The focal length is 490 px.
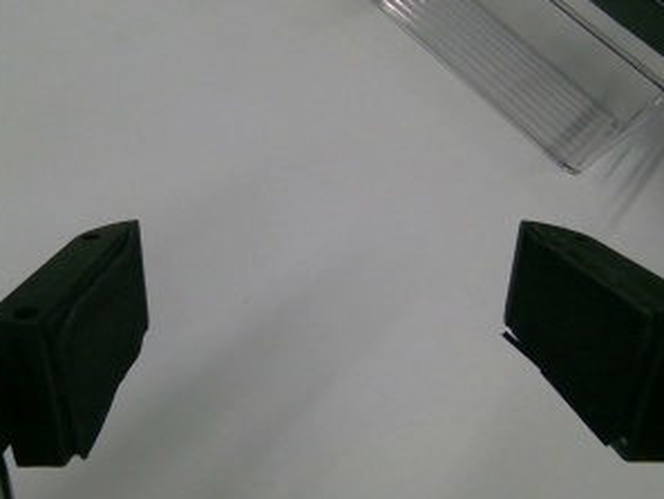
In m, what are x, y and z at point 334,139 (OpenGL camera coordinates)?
(0.001, 0.061, -0.272)

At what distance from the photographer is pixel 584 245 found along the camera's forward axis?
3.68 inches

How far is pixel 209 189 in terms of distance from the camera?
0.745 feet

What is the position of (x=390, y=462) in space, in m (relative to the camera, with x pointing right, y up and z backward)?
(0.023, -0.085, -0.195)

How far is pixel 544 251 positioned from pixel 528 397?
16.4cm

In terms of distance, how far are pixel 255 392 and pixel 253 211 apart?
85mm

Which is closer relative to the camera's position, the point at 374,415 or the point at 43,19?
the point at 374,415

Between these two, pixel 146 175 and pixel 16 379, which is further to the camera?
pixel 146 175

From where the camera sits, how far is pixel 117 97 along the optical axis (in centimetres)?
23.4

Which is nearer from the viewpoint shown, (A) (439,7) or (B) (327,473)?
(B) (327,473)

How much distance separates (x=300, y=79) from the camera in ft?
0.939

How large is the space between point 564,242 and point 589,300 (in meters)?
0.014

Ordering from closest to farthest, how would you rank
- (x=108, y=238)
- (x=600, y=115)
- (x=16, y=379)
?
(x=16, y=379) → (x=108, y=238) → (x=600, y=115)

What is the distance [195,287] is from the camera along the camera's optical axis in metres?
0.201

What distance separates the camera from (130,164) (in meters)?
0.218

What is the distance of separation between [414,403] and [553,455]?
2.76 inches

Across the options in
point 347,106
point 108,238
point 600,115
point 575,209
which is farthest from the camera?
point 600,115

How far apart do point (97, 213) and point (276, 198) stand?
0.083 meters

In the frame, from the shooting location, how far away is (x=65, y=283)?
72 mm

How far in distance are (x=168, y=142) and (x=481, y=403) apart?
191 mm

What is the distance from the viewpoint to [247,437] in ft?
0.590

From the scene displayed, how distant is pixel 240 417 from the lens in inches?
7.18

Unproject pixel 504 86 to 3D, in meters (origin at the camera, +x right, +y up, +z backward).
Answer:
(0.121, 0.116, -0.353)
